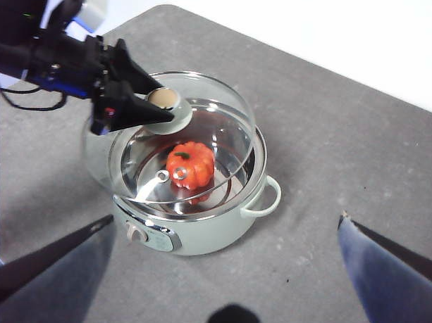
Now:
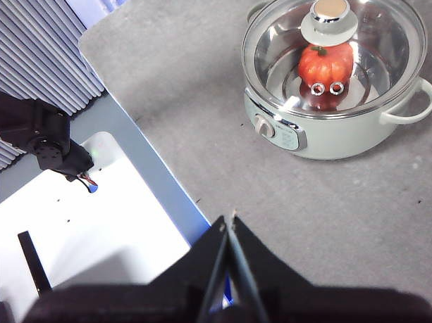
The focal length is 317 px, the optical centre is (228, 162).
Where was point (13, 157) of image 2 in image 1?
out of view
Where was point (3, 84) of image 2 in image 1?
out of view
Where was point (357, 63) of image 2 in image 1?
[218, 161]
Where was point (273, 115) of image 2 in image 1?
[143, 221]
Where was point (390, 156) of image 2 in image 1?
[257, 241]
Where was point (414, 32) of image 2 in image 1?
[256, 137]
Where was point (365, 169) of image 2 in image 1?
[239, 256]
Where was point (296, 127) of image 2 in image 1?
[168, 230]
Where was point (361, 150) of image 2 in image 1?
[232, 241]
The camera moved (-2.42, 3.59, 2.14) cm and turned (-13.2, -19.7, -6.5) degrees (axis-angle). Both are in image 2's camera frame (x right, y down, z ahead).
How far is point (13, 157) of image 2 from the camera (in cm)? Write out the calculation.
Match in image 1: out of view, so can't triangulate
Estimated depth ≈ 165.1 cm
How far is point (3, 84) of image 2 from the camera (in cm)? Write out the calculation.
Match in image 1: out of view, so can't triangulate
Estimated depth ≈ 137.3 cm
